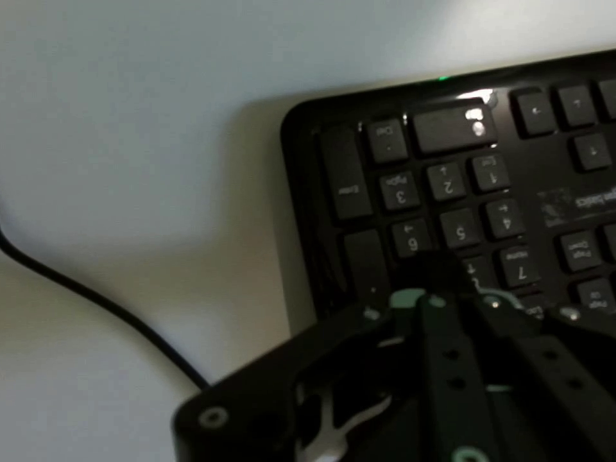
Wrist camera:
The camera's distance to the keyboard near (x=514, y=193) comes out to 18.0 centimeters.
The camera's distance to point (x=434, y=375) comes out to 8.9 centimeters.
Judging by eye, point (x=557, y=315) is 11.5 centimeters from the camera.
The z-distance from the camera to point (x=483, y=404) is 7.9 centimeters.
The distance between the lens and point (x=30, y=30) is 19.6 centimeters.
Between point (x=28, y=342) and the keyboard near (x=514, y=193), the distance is 19.2 centimeters.
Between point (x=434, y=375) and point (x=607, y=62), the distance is 18.1 centimeters.
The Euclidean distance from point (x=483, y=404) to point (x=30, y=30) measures 21.1 centimeters.
